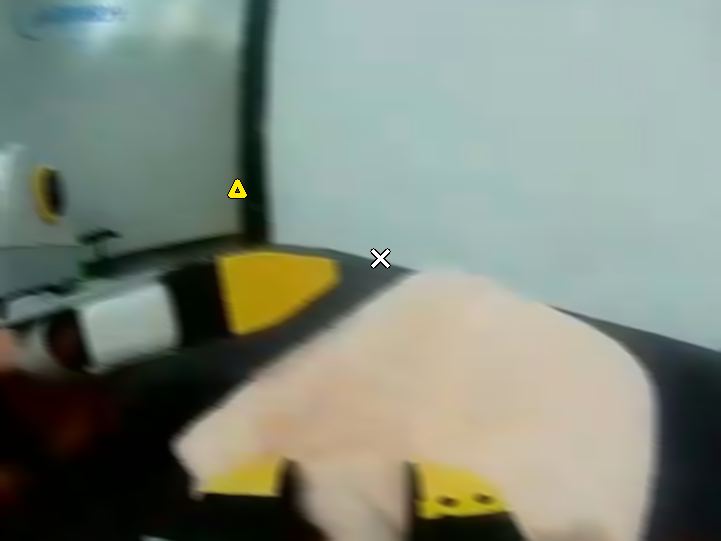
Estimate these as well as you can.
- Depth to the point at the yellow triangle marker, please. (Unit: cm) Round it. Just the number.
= 81
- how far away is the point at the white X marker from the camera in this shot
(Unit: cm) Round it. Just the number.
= 61
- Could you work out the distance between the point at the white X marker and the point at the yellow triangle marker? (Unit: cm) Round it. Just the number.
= 43
